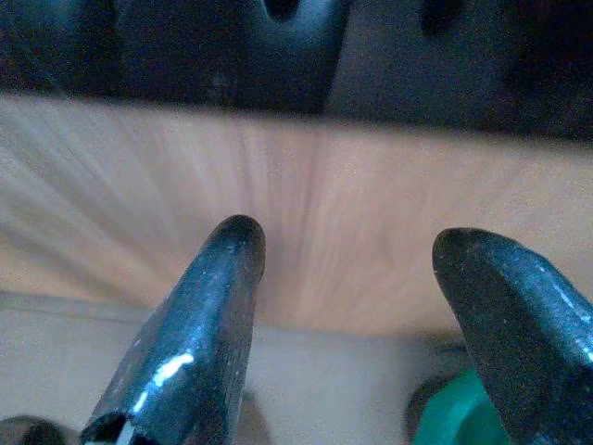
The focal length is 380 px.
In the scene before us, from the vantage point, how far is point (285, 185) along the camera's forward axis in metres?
0.217

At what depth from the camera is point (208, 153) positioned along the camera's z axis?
19.3 cm

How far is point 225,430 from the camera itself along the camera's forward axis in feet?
0.205

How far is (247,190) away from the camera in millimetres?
227

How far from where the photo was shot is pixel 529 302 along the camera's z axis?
0.063m

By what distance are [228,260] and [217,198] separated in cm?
17.5

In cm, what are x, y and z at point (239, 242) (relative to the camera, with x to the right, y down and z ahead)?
(-1.3, 0.7, 8.1)

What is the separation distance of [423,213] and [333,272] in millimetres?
153

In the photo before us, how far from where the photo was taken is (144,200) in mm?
258

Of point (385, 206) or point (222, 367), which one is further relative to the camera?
point (385, 206)

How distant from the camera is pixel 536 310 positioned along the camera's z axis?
0.063m

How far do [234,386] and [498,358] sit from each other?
52 millimetres

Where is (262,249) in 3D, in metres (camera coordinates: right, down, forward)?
(-0.009, 0.010, 0.098)

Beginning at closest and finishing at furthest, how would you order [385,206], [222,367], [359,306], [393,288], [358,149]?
[222,367] → [358,149] → [385,206] → [393,288] → [359,306]

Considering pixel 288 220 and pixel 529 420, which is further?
pixel 288 220

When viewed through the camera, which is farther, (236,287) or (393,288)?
(393,288)

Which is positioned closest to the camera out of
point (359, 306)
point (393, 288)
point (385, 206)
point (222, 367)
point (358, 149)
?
point (222, 367)

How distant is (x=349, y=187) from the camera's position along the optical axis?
0.697 feet

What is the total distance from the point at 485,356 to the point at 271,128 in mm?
124

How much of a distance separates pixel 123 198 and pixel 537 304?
0.255 meters

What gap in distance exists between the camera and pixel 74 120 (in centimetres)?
17.6

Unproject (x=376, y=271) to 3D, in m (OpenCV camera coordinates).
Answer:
(0.076, 0.057, 0.356)

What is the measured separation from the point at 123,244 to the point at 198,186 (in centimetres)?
16.5
